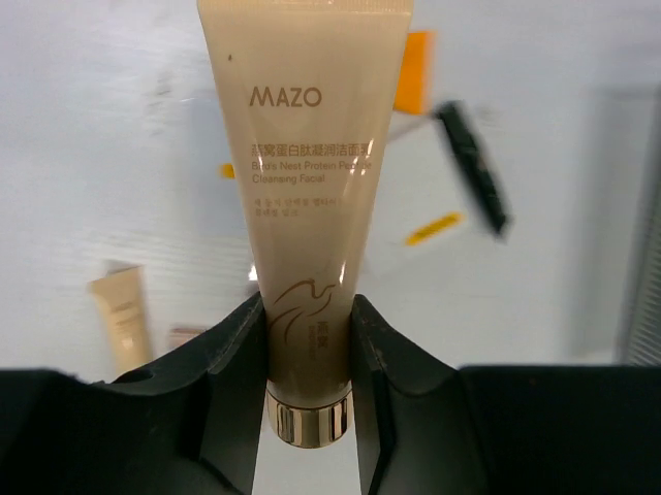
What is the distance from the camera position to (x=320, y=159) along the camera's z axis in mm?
95

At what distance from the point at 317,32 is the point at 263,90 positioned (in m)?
0.016

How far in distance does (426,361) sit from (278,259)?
46 mm

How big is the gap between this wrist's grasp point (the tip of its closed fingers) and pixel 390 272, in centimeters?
14.1

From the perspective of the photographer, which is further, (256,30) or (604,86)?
(604,86)

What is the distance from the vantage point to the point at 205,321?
25.9cm

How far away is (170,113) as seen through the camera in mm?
215

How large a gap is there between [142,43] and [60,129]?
0.203 feet

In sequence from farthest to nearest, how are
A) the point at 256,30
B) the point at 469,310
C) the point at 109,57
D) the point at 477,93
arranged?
the point at 469,310 > the point at 477,93 > the point at 109,57 > the point at 256,30

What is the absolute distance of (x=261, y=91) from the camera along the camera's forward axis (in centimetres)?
8.9

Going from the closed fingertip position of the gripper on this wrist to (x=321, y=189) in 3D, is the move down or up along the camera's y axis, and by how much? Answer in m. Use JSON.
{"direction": "up", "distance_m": 0.033}

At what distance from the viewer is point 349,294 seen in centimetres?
11.7

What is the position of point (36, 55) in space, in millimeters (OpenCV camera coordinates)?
(-143, -98, 197)

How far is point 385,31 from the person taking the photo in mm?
88

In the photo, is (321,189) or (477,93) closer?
(321,189)

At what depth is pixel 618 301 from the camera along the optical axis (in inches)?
13.53

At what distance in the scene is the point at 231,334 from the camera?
3.95 inches

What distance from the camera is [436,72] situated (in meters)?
0.247

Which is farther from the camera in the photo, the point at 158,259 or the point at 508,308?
the point at 508,308

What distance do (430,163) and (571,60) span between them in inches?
4.75

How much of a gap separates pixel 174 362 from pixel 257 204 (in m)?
0.041

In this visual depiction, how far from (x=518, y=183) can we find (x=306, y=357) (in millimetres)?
233

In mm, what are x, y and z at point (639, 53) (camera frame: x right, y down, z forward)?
(218, -140, 277)

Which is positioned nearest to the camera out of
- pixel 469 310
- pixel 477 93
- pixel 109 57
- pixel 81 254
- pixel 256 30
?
pixel 256 30

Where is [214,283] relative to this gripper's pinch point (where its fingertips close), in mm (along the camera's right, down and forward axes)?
(-65, 1, 103)

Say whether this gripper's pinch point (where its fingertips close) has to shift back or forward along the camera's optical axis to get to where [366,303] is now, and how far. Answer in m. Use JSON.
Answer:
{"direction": "back", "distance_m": 0.020}

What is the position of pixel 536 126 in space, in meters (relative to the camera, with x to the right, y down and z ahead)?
(0.144, -0.088, 0.275)
